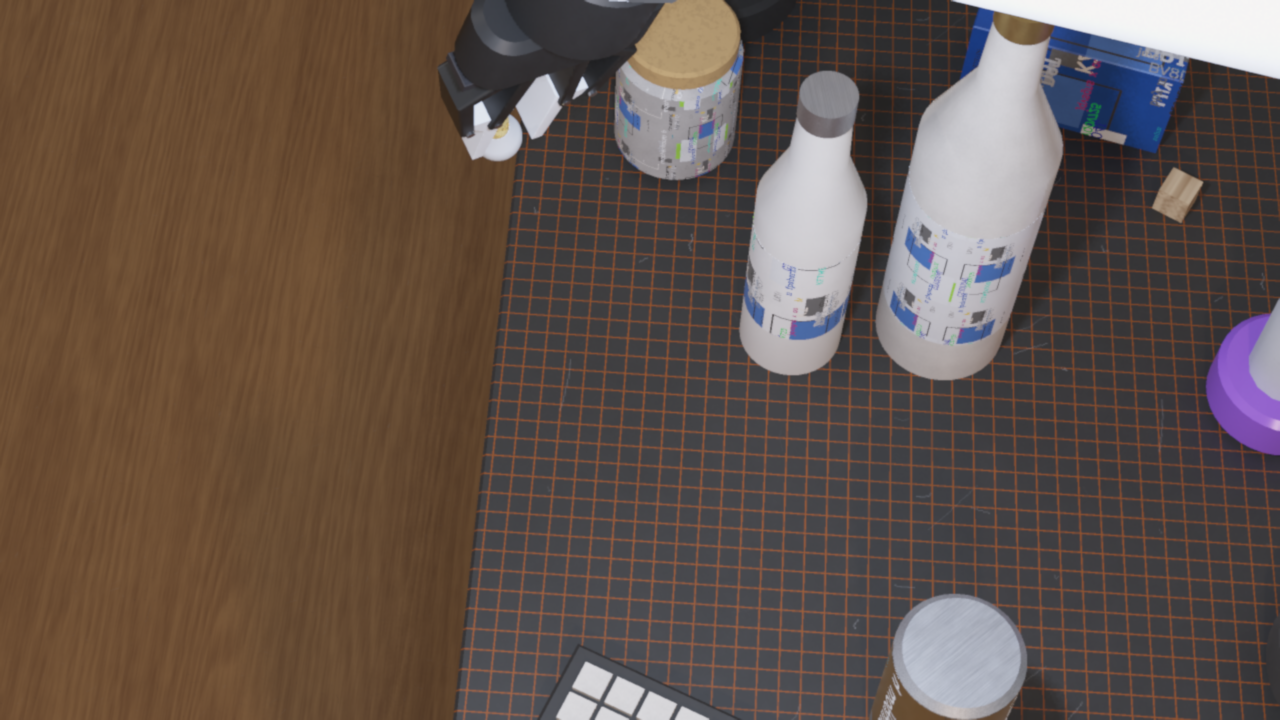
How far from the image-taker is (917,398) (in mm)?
1289

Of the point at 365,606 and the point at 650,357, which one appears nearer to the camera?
the point at 650,357

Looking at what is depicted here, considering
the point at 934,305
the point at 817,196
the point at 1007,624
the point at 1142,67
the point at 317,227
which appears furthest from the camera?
the point at 317,227

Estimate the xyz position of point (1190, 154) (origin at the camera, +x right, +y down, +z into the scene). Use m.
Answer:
(0.346, -0.129, 1.384)

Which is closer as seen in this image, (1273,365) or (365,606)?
(1273,365)

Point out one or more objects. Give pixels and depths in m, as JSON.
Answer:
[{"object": "bottle", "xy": [971, 208], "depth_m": 1.145}, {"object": "cube", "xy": [1177, 195], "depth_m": 1.343}]

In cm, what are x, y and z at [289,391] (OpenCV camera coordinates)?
(-37.3, 3.3, 234.2)

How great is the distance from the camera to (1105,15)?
0.810m

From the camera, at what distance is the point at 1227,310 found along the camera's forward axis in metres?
1.326

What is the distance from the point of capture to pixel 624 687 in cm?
117.4

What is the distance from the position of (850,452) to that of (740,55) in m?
0.244

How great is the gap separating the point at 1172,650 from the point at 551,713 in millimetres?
344

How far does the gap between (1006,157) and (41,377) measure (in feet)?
4.849

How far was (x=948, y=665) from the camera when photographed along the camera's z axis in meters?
1.073

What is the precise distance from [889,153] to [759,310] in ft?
0.603

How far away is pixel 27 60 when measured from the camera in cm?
255.5

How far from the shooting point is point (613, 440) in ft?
4.164

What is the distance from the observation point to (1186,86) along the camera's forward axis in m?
1.411
